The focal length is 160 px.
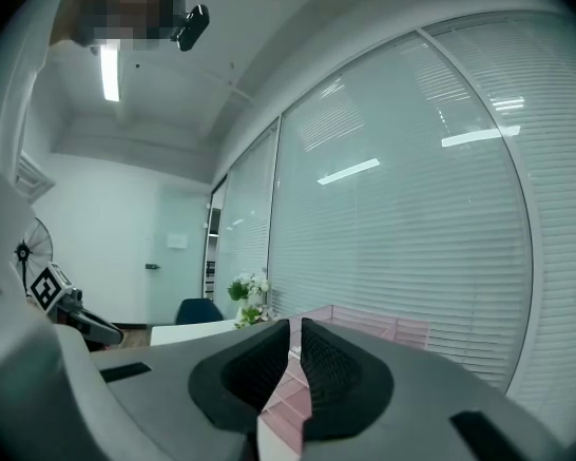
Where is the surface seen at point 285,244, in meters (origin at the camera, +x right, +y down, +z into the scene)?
(-0.015, 0.075, 0.861)

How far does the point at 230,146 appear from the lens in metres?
2.410

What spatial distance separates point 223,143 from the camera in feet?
9.733

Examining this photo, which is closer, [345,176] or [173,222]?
[345,176]

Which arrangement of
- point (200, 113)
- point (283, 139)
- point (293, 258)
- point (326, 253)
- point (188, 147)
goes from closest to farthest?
point (326, 253) < point (293, 258) < point (283, 139) < point (200, 113) < point (188, 147)

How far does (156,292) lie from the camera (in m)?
2.114

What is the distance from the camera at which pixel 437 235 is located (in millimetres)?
347

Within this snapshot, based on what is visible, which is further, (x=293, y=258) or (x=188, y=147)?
(x=188, y=147)

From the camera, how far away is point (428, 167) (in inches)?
15.02

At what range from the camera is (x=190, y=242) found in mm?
2590

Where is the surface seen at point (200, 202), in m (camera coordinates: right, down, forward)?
(-1.635, -0.541, 2.794)

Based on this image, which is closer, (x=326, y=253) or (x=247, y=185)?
(x=326, y=253)

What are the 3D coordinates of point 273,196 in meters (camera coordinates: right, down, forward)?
(-0.095, -0.224, 1.043)

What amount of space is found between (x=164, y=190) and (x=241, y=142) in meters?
1.649

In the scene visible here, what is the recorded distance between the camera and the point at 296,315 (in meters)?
0.415

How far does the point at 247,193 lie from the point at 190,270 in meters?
2.008

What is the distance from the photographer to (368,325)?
408 millimetres

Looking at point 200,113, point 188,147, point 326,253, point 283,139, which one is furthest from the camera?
point 188,147

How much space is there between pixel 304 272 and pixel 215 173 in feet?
9.673

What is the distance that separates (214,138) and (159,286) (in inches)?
121.56

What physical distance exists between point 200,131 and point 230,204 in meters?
2.283

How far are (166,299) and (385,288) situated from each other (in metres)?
3.088

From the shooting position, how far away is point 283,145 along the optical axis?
1.085m
